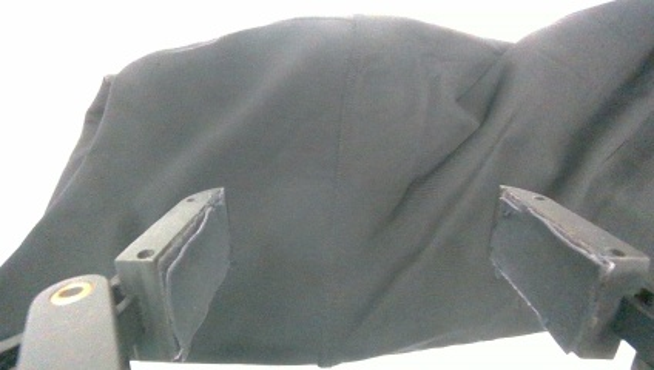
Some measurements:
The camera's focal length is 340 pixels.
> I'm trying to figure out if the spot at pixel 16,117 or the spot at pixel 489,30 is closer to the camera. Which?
spot at pixel 16,117
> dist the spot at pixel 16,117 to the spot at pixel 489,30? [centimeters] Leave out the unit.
29.6
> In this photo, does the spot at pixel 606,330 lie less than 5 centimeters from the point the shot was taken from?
no
